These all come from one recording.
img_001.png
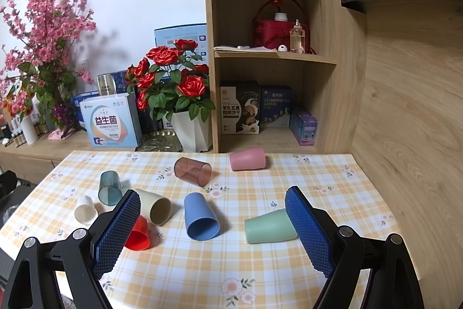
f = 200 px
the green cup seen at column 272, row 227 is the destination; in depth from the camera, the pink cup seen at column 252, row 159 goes closer
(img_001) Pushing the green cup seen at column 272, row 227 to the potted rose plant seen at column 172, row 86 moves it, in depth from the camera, farther
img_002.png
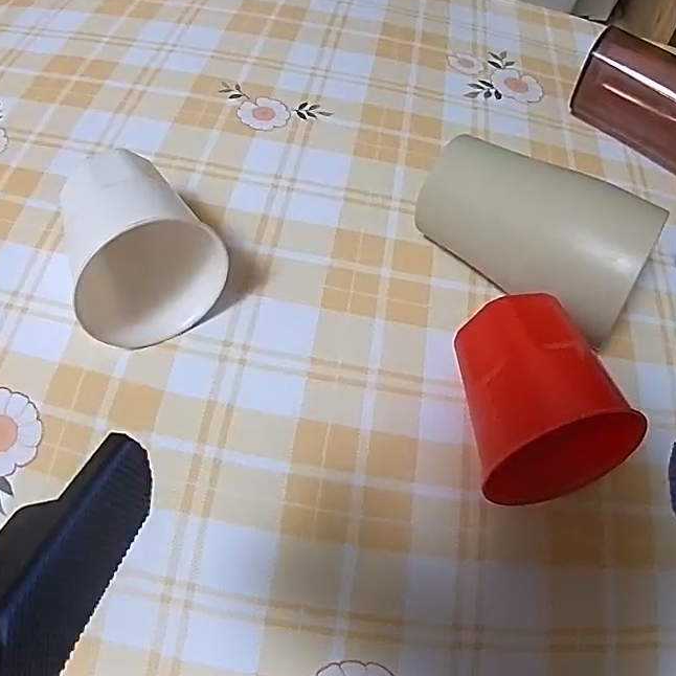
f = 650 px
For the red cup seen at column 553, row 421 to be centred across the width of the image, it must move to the left.
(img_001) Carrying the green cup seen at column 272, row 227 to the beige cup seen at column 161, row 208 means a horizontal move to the left in the frame.
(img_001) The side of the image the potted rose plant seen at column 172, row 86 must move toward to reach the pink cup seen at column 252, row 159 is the right.
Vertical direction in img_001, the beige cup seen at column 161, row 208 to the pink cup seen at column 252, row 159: up.
